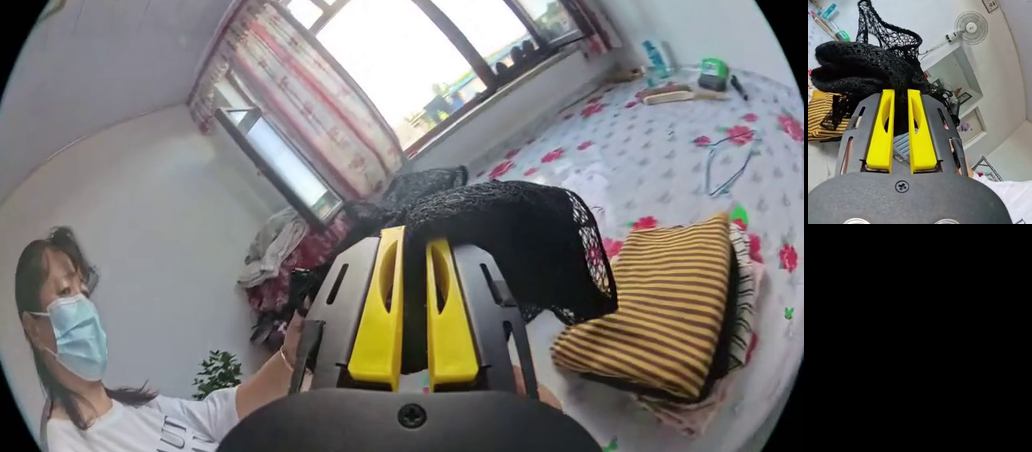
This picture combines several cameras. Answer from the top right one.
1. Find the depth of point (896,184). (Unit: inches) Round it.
Looks like 2 inches.
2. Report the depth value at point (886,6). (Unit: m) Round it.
1.22 metres from the camera.
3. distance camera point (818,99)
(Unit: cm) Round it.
That's 41 centimetres.
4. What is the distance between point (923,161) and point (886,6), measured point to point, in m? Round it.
Around 1.86 metres.
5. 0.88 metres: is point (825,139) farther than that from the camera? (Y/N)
N
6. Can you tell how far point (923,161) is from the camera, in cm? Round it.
7 centimetres or so.
